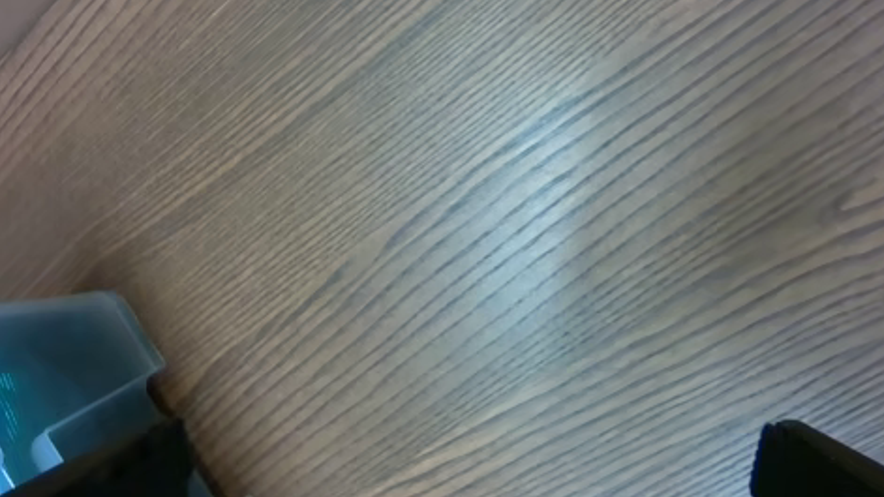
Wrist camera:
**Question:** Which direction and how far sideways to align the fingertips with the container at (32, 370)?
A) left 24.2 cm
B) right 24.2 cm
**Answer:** A

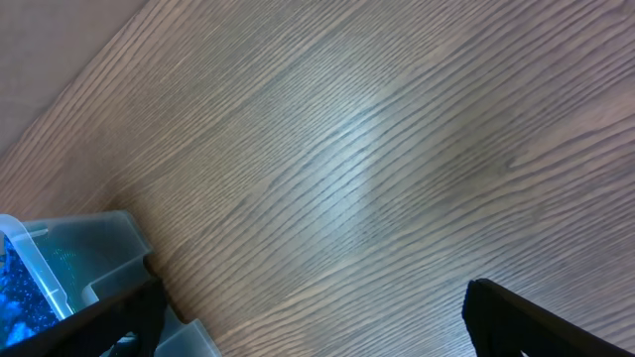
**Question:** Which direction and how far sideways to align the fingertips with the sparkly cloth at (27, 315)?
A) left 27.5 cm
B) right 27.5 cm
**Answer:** A

